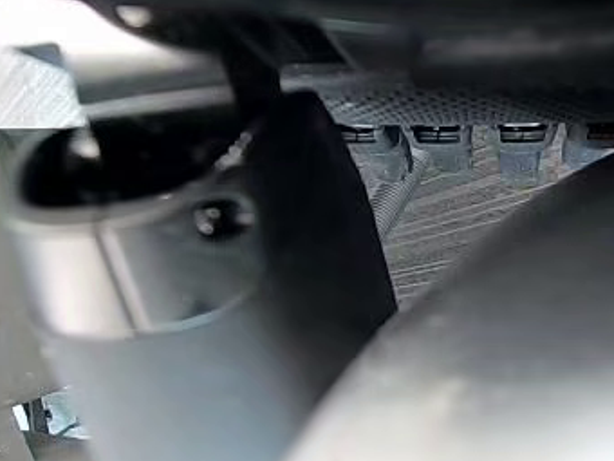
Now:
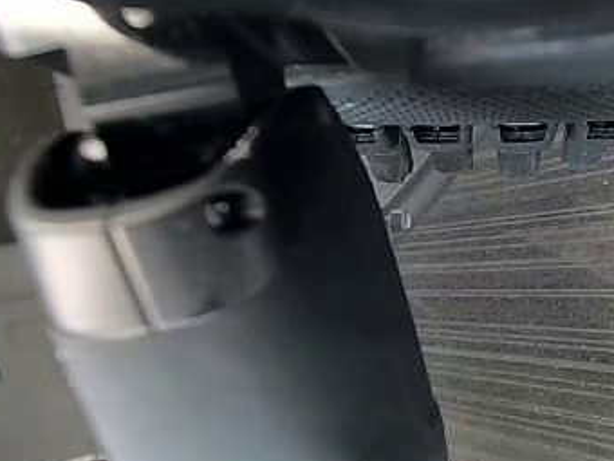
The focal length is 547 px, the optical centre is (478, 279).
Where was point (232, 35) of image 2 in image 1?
on the gripper
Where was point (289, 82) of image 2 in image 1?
on the gripper
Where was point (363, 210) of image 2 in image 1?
on the gripper
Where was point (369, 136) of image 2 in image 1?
on the gripper
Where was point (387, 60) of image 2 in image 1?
on the gripper
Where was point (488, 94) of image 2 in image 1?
on the gripper
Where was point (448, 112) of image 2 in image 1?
on the gripper
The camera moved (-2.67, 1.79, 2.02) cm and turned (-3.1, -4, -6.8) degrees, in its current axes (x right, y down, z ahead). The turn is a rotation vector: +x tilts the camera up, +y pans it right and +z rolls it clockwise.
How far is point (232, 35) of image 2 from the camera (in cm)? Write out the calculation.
In image 1: it moves with the camera, so can't triangulate
Depth ≈ 5.4 cm
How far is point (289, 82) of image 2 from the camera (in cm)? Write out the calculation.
In image 1: it moves with the camera, so can't triangulate
Depth ≈ 6.7 cm
